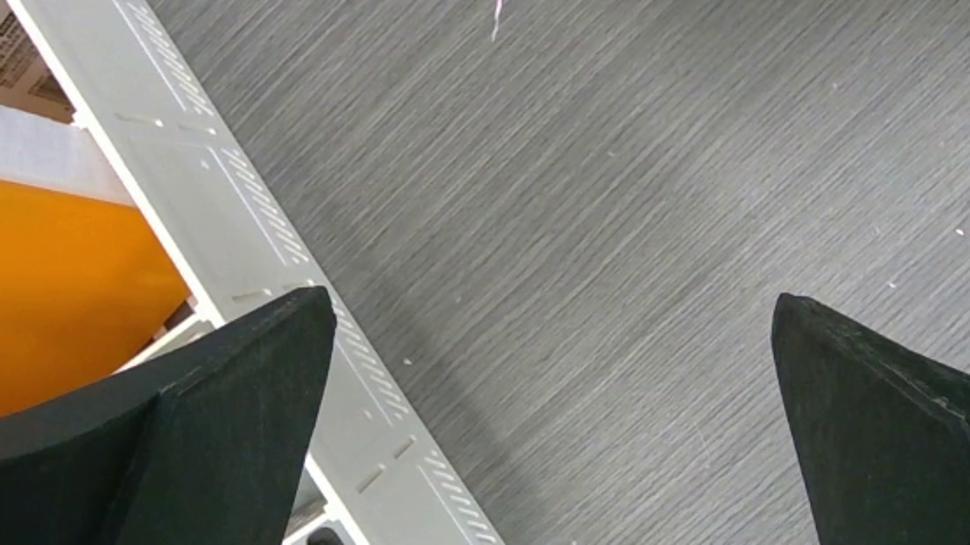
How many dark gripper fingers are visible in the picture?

Two dark gripper fingers are visible.

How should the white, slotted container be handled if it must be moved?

Hold it firmly and keep it level.

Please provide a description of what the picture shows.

The picture shows a grey, wood-grain surface with a white, slotted container at the left holding an orange item and other objects, and dark gripper fingers in the foreground.

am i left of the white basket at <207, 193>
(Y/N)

N

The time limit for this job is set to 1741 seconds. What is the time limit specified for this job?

1741 seconds.

